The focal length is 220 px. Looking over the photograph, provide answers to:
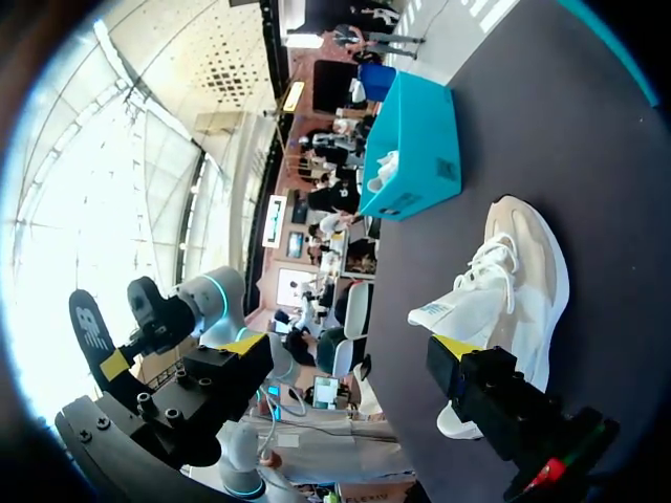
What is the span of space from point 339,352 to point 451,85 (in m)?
1.821

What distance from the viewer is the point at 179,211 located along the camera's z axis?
4.424m

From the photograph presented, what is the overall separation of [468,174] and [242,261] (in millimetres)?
7148

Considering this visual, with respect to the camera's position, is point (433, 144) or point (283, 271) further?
point (283, 271)

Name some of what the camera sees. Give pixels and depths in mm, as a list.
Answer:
- shoe [514,277]: 173 mm

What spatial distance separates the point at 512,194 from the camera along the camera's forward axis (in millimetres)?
250

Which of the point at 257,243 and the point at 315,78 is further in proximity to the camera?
the point at 257,243

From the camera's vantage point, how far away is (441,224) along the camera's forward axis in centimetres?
45.8

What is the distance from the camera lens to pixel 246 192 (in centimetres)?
637.9

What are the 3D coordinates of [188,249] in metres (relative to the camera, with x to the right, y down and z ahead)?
(-4.465, -0.216, 4.904)

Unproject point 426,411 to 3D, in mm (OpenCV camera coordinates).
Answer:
(167, 337, 377)

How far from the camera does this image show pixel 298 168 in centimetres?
640.9

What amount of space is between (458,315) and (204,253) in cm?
691.7

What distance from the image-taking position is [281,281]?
6.647 meters

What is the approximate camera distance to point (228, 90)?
4.325 meters

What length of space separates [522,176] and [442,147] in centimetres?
19.4

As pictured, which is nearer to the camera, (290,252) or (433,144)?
(433,144)

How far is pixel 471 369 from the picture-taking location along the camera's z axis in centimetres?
6.7
